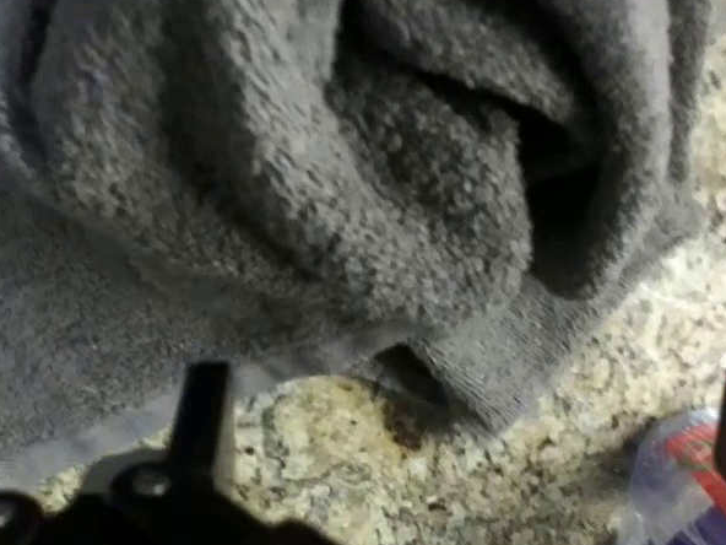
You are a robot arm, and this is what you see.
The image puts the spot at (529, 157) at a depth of 26.9 cm.
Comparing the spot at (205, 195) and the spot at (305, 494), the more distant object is the spot at (305, 494).
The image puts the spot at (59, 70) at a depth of 18.6 cm.
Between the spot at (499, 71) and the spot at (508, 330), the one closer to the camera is the spot at (499, 71).
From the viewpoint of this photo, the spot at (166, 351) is 32.5 cm away.
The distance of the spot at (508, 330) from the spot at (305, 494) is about 11.1 cm.
